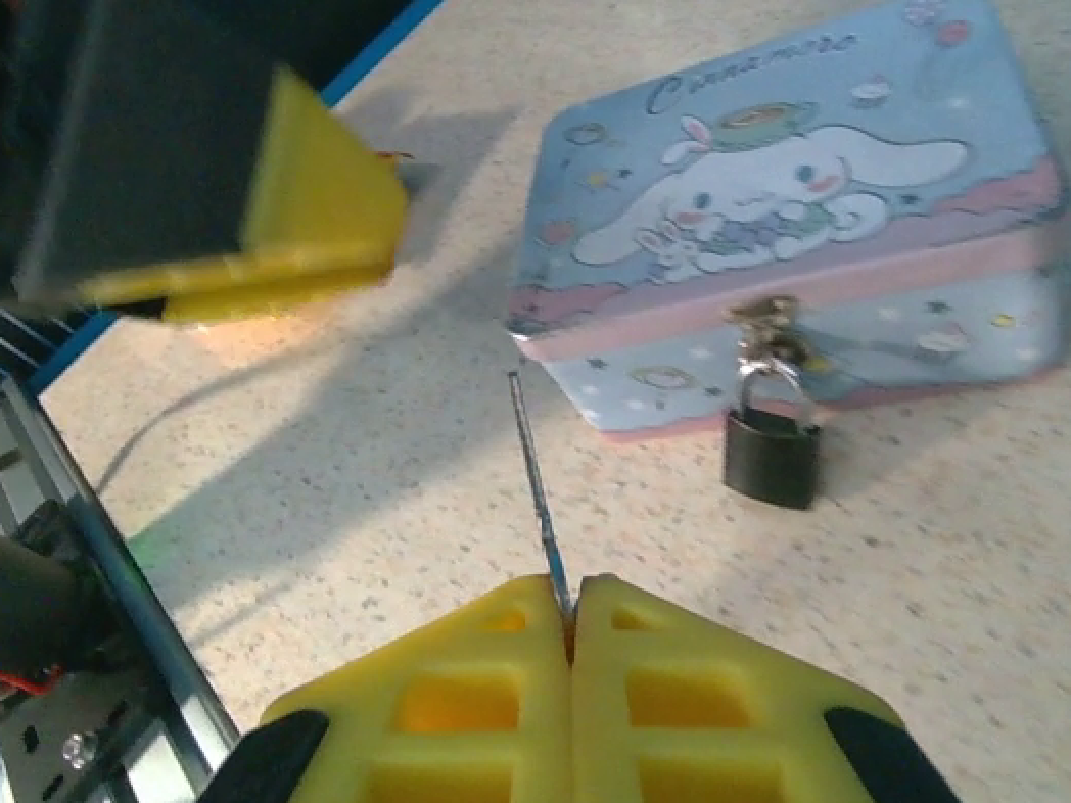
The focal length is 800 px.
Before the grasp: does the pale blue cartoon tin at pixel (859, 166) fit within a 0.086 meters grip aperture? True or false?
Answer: false
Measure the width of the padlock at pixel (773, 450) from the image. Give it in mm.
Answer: 30 millimeters
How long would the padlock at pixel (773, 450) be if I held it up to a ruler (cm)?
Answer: 4.9 centimeters
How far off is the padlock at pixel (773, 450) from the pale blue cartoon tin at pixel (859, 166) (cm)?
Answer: 9.4 centimeters
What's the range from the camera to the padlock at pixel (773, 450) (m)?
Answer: 0.259 meters
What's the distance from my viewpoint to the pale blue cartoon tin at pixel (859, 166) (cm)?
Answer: 24.9 centimeters
